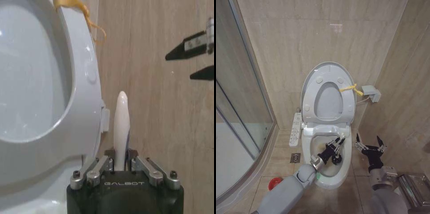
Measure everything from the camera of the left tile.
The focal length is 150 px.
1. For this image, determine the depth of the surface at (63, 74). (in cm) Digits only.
38.2
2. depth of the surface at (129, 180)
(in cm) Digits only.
12.6
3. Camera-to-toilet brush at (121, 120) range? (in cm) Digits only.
18.0
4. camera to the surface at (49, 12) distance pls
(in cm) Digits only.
37.2
